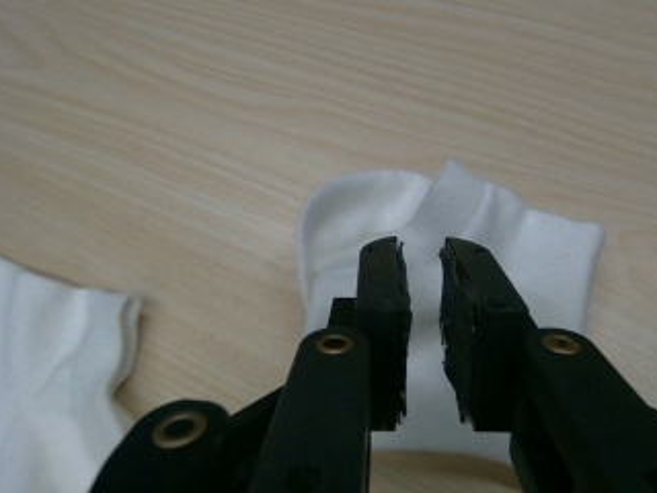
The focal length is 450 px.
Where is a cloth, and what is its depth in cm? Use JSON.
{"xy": [370, 206], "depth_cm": 15.6}
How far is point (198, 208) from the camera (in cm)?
17.5
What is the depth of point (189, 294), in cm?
15.7
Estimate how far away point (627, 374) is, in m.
0.138
